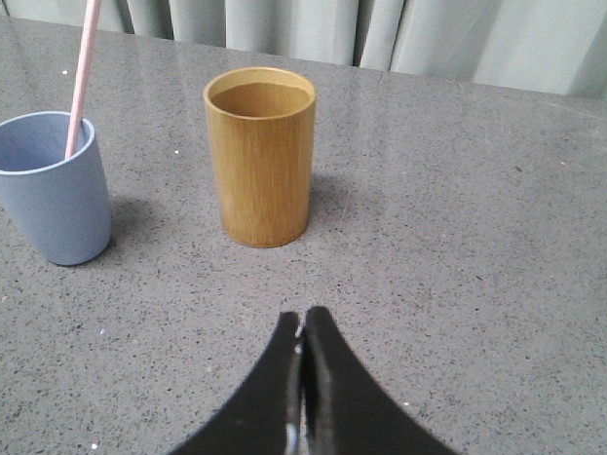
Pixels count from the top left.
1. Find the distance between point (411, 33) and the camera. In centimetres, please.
Around 62.6 cm.
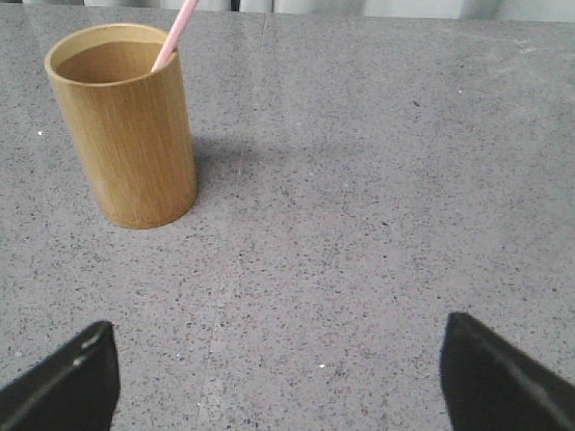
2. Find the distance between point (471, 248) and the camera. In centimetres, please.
Around 38.9 cm.
